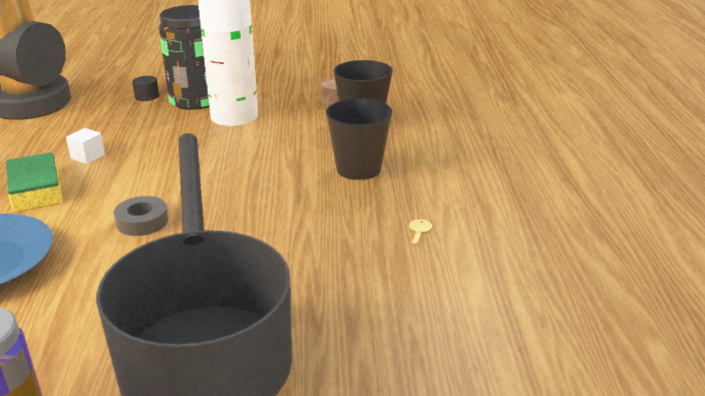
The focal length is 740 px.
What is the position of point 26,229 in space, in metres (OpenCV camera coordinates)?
(-0.392, 0.037, 0.875)

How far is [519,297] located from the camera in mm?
787

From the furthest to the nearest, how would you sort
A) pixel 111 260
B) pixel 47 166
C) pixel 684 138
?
pixel 684 138 > pixel 47 166 > pixel 111 260

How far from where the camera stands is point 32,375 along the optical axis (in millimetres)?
598

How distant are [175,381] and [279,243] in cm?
29.9

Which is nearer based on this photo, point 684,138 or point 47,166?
point 47,166

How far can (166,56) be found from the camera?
1.175m

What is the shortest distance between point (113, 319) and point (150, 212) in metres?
0.246

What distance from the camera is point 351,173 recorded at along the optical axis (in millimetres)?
1002

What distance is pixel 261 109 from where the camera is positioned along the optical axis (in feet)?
3.982

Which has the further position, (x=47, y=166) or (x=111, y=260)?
(x=47, y=166)

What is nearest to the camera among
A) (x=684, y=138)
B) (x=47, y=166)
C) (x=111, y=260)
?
(x=111, y=260)

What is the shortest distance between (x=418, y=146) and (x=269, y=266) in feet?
1.465

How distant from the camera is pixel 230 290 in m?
0.752

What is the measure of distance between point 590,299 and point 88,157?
0.699 m

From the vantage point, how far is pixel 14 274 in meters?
0.795

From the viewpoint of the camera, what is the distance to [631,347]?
721mm

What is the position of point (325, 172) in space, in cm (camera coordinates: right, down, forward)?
(-3.8, -3.5, 102.5)

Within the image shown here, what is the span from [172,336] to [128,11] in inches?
46.81

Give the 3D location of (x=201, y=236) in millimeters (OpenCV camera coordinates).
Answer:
(-149, 37, 722)

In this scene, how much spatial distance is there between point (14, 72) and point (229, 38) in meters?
0.356

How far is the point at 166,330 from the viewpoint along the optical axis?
731mm
